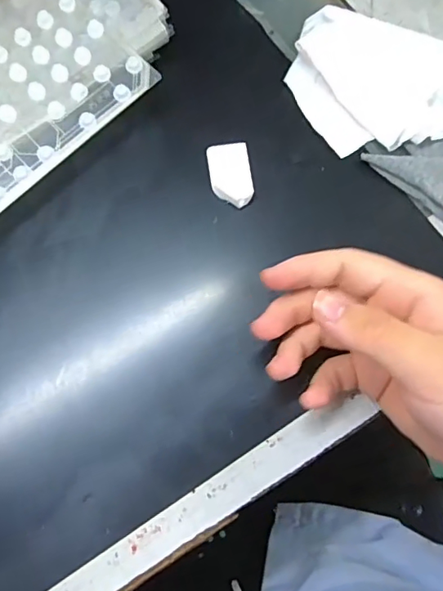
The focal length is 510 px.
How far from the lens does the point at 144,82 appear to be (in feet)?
1.04

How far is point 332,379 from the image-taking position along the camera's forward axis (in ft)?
0.90

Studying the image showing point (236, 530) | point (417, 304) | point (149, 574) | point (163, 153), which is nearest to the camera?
point (417, 304)

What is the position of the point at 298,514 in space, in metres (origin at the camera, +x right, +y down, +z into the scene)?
(0.071, 0.204, 0.477)

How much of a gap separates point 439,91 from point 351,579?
375 mm

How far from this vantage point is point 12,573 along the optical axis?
27.0 centimetres

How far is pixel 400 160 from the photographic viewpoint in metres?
0.33

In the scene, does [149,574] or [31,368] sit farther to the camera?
[31,368]

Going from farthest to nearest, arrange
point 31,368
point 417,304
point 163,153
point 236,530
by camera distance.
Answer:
point 236,530
point 163,153
point 31,368
point 417,304

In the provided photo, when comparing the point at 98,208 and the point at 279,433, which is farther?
the point at 98,208

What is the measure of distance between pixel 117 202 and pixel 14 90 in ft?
0.31

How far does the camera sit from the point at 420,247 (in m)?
0.33

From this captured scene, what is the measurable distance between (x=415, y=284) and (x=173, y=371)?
0.14 meters

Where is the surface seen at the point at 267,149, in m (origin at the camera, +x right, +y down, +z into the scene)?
(0.030, -0.096, 0.333)

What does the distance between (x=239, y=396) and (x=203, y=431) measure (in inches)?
1.11

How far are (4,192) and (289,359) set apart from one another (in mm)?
195

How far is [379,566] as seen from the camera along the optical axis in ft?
1.43

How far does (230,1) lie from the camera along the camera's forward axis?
372 mm

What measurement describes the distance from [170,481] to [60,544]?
0.07 m

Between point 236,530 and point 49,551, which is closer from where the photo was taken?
point 49,551

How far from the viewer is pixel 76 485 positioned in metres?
0.28

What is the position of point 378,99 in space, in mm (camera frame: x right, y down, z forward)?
(103, -129, 338)

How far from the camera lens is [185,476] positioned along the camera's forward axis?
27.9cm
